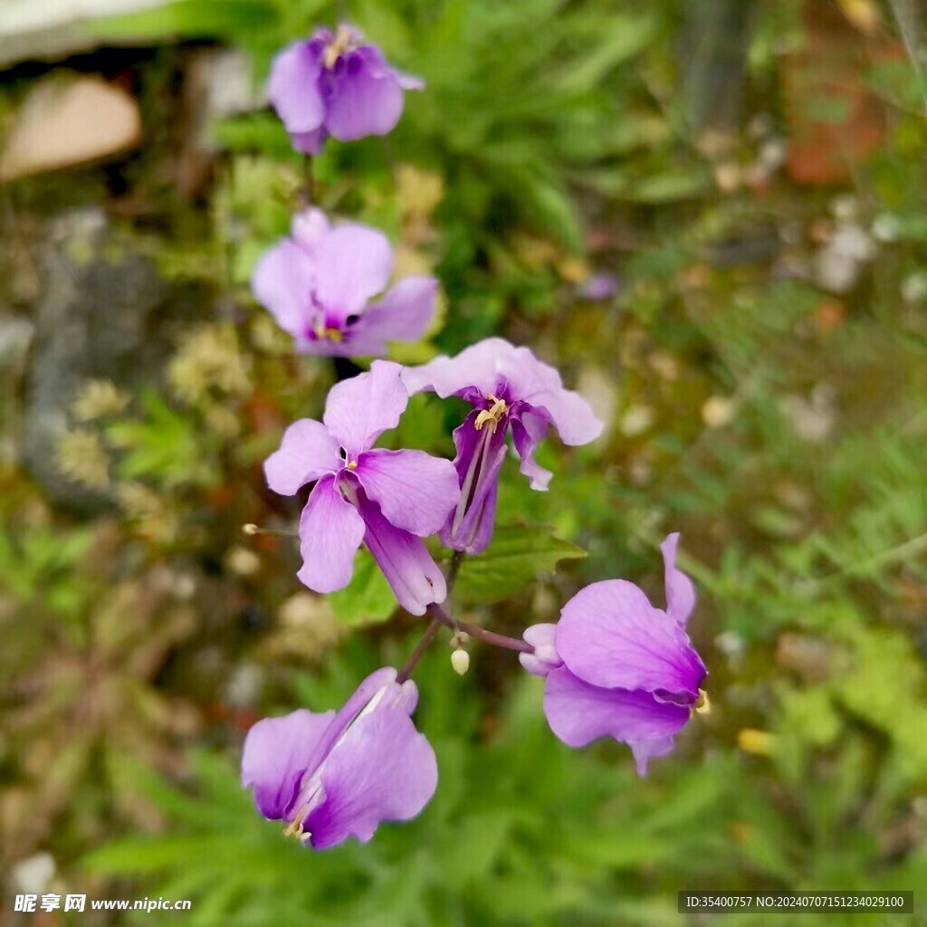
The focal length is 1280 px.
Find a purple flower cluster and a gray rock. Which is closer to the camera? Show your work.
Purple flower cluster: at (425, 499), depth ~ 17.8 cm
Gray rock: at (89, 340), depth ~ 38.5 cm
Compare the depths: 17.8 < 38.5
Closer to the camera: purple flower cluster
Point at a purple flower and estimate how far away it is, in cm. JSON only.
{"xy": [366, 491], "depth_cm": 18.0}
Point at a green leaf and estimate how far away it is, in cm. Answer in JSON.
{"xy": [511, 563], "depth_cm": 20.3}
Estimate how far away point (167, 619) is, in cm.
37.3
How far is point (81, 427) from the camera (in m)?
0.382
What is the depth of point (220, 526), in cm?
37.6
